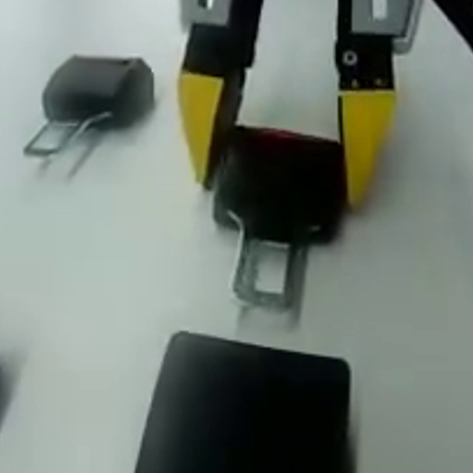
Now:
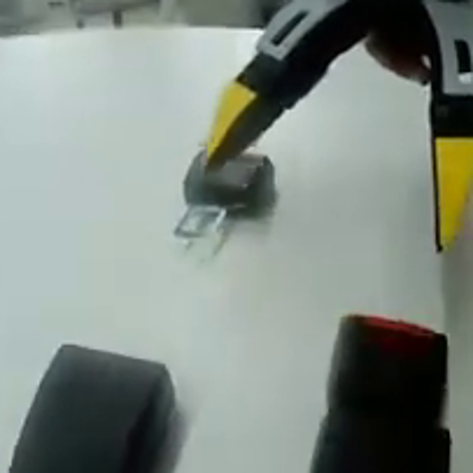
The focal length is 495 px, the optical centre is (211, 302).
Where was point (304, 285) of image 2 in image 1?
[177, 200]
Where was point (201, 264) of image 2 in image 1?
[56, 183]
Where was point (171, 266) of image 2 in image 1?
[21, 189]
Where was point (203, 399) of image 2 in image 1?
[37, 349]
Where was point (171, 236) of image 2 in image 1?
[23, 155]
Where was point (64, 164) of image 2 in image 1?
out of view
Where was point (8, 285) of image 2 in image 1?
out of view
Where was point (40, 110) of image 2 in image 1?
out of view
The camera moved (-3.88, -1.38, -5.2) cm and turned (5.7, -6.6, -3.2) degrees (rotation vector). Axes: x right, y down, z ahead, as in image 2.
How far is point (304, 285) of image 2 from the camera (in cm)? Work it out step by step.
Same point in image 1: (177, 200)
Lens distortion: small
Corrected for the turn = (177, 200) rotated by (-5.7, 6.6, 3.2) degrees = (238, 250)
Disparity in x = 238 − 304 = -66 px
Pixels from centre = 238 − 211 = 27 px
Depth = (focal length × move right − pixels from centre × move ahead) ÷ disparity = (495 × (-3.88) − 27 × (-5.2)) ÷ (-66) = (-1920.6 − (-140.4)) ÷ (-66) = -1780.2 ÷ (-66) = 27.0 cm
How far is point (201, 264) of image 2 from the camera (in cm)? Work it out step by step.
Same point in image 1: (56, 183)
Lens distortion: too large to triangulate
Estimated depth ≈ 27.9 cm
